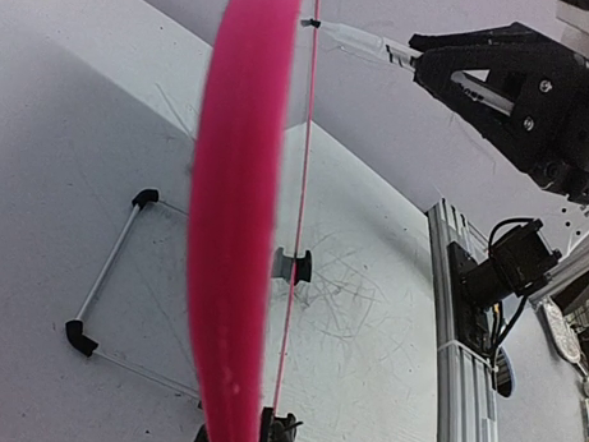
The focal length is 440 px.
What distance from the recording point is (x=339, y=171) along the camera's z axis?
2.009 feet

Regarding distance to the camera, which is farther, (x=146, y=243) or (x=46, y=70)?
(x=46, y=70)

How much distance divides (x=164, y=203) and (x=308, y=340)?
177 mm

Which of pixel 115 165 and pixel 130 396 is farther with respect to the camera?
pixel 115 165

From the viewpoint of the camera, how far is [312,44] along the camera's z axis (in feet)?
2.025

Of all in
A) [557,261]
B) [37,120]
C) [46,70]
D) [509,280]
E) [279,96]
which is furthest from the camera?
[509,280]

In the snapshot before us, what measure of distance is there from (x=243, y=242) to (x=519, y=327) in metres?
0.799

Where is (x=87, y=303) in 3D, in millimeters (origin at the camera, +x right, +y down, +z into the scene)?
(-141, 58, 271)

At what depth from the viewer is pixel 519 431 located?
0.510 meters

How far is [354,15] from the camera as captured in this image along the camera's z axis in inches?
22.93

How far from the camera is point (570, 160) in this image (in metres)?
0.186

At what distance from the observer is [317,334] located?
391 millimetres

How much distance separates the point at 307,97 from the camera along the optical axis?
26.28 inches

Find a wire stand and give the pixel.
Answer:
[107,263]

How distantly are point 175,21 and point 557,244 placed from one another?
25.21 inches

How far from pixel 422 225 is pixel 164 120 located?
437 millimetres

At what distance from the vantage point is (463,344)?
51.5cm

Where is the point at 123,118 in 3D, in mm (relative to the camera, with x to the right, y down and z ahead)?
(-170, -103, 403)
